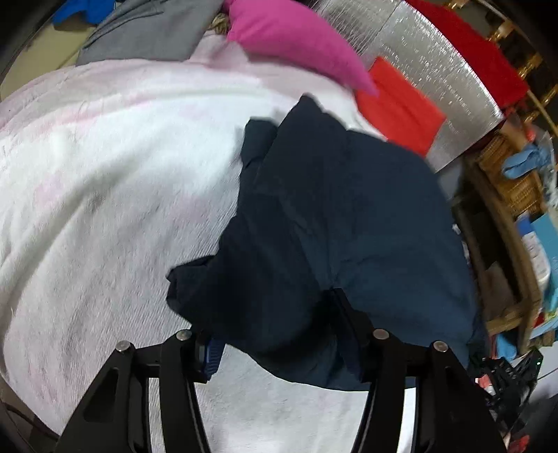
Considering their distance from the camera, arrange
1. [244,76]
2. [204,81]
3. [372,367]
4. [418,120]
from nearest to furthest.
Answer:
[372,367] < [204,81] < [244,76] < [418,120]

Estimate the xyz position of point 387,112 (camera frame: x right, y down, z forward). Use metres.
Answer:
(0.389, -0.453, 0.599)

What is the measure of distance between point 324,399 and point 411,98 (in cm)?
94.7

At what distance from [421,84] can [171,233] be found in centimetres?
102.1

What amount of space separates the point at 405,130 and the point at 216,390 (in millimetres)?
877

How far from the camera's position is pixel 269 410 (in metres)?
0.17

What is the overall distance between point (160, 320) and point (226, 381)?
0.09 metres

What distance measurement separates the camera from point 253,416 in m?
0.16

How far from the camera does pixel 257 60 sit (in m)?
0.33

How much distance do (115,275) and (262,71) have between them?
0.43m

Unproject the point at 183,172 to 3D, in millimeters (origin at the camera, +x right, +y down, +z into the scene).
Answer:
(-99, -68, 199)

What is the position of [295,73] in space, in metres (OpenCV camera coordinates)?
(0.035, -0.348, 0.353)

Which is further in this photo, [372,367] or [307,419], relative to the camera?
[307,419]

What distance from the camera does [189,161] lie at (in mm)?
201

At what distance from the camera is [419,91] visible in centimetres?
57.6

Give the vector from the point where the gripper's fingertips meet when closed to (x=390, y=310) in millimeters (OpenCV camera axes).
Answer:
(97, 28, 31)

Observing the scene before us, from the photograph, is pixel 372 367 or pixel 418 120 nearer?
pixel 372 367

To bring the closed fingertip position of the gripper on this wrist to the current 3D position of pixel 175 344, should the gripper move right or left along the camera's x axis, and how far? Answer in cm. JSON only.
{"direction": "left", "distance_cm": 4.1}

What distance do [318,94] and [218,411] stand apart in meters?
0.55

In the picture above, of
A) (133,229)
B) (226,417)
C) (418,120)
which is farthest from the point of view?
(418,120)

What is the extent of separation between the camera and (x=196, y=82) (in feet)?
0.75

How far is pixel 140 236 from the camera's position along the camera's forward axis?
184mm

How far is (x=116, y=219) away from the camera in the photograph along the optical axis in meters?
0.18

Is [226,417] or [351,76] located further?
[351,76]

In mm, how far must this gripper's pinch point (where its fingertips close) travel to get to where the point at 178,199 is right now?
143

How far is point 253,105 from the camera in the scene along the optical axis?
258 millimetres

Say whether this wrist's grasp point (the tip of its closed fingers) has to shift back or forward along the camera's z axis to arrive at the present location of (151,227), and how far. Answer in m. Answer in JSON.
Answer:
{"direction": "forward", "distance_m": 0.058}
